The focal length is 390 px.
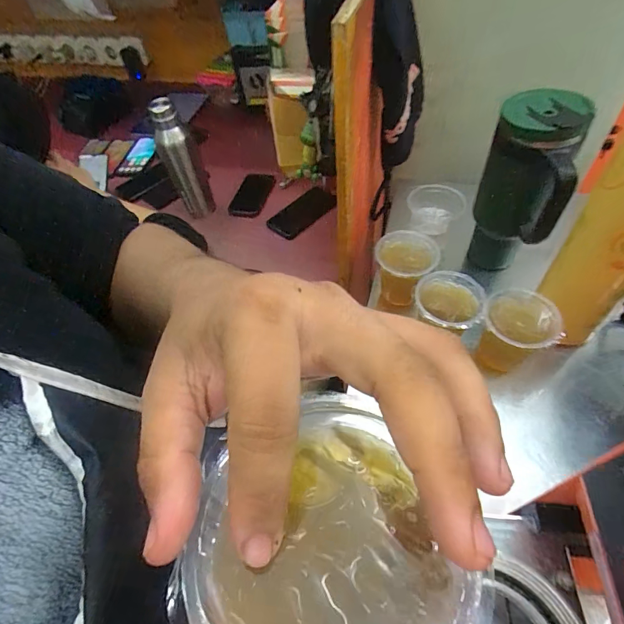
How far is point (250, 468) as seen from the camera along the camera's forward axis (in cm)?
11.0

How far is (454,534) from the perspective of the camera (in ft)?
0.301

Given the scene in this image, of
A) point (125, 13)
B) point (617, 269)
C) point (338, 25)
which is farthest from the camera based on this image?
point (125, 13)

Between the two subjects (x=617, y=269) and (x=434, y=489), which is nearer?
(x=434, y=489)

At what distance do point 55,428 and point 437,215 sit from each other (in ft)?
2.064

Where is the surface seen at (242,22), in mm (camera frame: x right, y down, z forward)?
(-184, -771, 1048)

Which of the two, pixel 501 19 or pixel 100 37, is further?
pixel 100 37

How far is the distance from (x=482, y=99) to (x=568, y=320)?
70.9 cm

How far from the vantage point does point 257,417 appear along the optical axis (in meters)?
0.111

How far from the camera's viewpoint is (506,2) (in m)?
0.694

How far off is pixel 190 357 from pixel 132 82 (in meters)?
1.636

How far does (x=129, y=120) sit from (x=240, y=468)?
5.203 feet

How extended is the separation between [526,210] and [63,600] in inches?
24.67

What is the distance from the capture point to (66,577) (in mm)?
189

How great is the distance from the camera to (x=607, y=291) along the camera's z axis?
0.470m

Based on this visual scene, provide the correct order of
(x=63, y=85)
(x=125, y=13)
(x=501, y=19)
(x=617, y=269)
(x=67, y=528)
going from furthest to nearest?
(x=63, y=85) → (x=125, y=13) → (x=501, y=19) → (x=617, y=269) → (x=67, y=528)

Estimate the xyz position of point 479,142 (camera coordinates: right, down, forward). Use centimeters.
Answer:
(38.1, -38.4, 89.3)

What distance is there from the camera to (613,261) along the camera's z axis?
433mm

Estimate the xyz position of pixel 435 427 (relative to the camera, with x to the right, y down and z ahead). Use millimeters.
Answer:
(31, 29, 99)

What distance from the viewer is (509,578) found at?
0.883ft

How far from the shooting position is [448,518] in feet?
0.304

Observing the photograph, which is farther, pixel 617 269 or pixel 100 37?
pixel 100 37

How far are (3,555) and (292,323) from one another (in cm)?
16.1
